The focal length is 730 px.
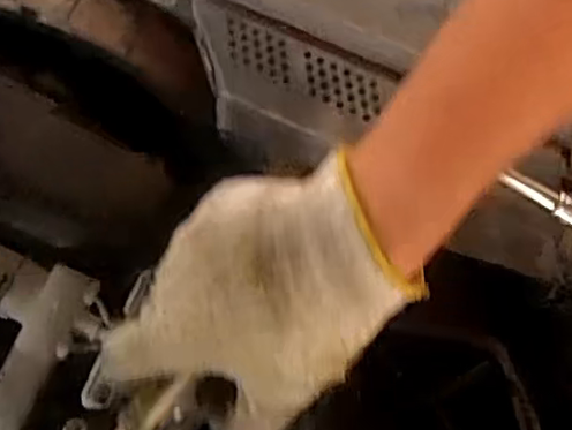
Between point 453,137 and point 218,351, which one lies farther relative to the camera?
point 218,351

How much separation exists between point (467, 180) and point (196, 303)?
0.122 metres

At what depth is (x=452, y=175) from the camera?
0.922ft

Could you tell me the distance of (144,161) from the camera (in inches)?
17.89

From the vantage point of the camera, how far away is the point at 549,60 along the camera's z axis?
266 mm

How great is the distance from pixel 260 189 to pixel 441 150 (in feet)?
0.298

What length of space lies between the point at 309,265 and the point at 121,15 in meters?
0.271

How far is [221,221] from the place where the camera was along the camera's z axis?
0.330 metres

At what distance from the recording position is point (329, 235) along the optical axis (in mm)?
297

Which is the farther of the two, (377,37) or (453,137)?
(377,37)

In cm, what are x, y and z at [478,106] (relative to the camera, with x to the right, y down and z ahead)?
(7.3, -4.2, 27.2)

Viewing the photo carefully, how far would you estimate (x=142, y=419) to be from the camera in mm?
335

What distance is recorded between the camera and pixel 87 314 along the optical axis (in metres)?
0.430

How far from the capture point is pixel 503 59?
265 mm

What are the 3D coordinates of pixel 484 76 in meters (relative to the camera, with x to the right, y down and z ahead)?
(0.075, -0.052, 0.267)

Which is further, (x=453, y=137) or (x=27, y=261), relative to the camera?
(x=27, y=261)

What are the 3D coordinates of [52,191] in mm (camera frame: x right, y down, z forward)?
(-137, -15, 433)

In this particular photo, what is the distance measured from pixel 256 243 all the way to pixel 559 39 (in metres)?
0.148

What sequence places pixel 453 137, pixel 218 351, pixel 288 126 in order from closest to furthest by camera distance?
pixel 453 137, pixel 218 351, pixel 288 126

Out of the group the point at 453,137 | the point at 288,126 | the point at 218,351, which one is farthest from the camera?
the point at 288,126

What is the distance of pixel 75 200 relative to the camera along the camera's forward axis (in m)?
0.435

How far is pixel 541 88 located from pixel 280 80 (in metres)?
0.189
